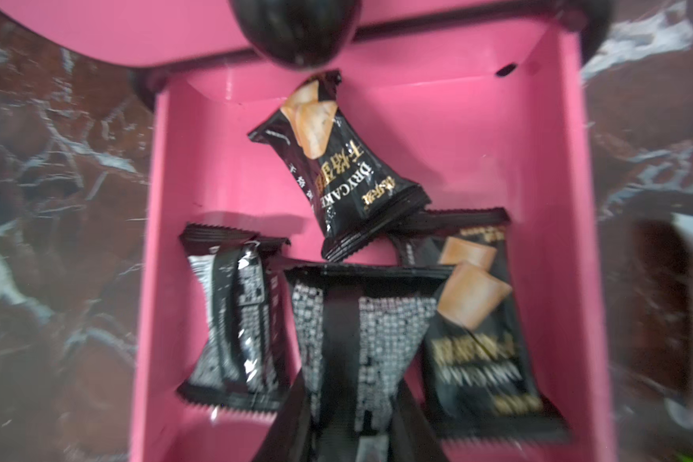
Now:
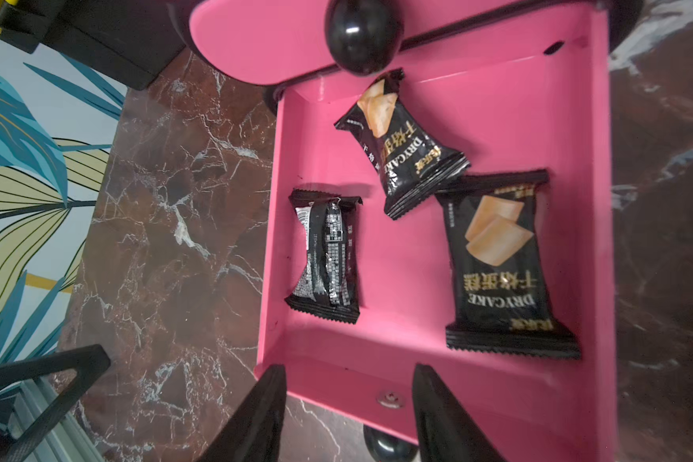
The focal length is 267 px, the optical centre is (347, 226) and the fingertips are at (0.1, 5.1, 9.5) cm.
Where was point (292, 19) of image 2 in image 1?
out of view
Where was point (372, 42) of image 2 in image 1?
[312, 16]
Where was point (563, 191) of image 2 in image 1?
[525, 235]
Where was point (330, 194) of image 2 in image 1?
[244, 231]
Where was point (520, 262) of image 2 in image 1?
[499, 323]
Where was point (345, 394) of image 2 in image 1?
out of view
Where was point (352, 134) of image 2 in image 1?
[274, 149]
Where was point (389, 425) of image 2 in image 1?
out of view
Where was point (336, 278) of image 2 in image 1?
[256, 356]
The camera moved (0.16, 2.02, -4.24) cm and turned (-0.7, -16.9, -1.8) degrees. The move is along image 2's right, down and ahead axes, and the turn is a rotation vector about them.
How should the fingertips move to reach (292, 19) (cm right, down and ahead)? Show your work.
In image 1: out of view, so can't triangulate
Depth by eye ≈ 11.6 cm
Right of the camera ≈ -2.4 cm
Down from the camera ≈ -8.4 cm
From the fingertips = (right, down, depth) − fingertips = (-2.4, -8.4, 11.6) − (0.1, 5.1, 9.5) = (-2.5, -13.5, 2.1) cm
Between the fingers? no
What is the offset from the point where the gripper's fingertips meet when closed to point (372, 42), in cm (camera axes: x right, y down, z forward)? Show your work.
In image 1: (312, 16)
Lens distortion: small, but non-square pixels can throw off triangulation
Depth by eye ≈ 9.5 cm
Right of the camera ≈ 0.9 cm
Down from the camera ≈ -6.1 cm
From the fingertips = (right, down, depth) − fingertips = (0.9, -6.1, 9.5) − (0.1, 5.1, 9.5) = (0.8, -11.2, 0.0) cm
Between the fingers? no
